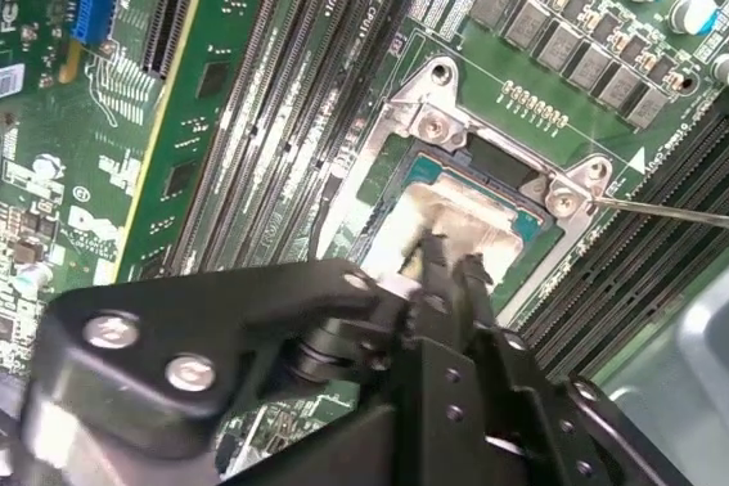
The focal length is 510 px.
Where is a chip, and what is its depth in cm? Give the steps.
Position in the image: (181, 174)
Opposite edges: (172, 195), (187, 162)
Span in the image = √((187 - 172)² + (195 - 162)²) = 36 px
True span ≈ 1.0 cm
Depth = focal length × true span / span in the image = 510 × 1.0 / 36 = 14.2 cm
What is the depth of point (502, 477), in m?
0.084
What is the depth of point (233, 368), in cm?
7.3
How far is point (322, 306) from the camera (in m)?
0.101
